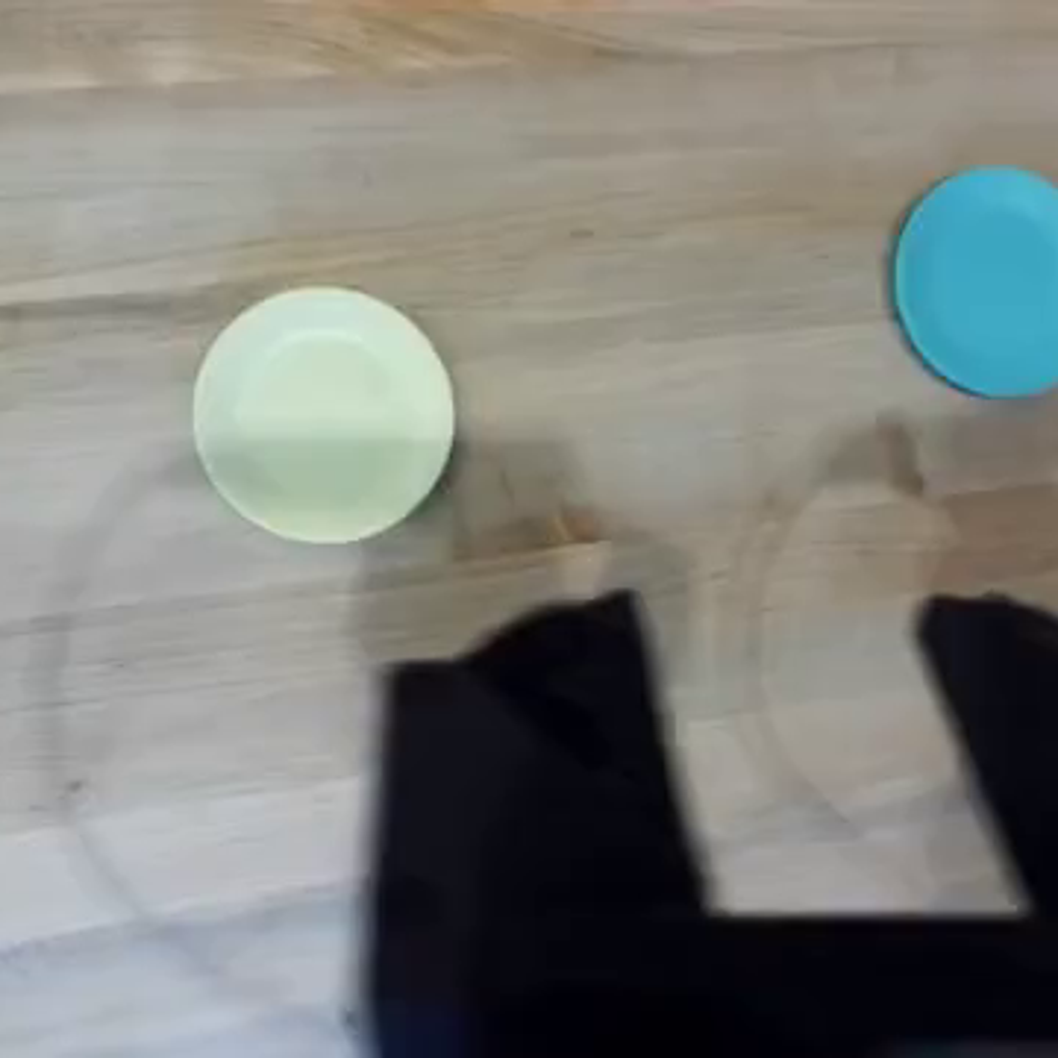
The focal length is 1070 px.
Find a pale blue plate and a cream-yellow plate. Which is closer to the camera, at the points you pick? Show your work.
Pale blue plate: at (1000, 268), depth ≈ 53.9 cm
Cream-yellow plate: at (321, 386), depth ≈ 48.6 cm
Depths: 48.6 < 53.9
Closer: cream-yellow plate
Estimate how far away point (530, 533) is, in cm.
50.3
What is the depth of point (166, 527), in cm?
47.6
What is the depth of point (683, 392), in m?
0.52
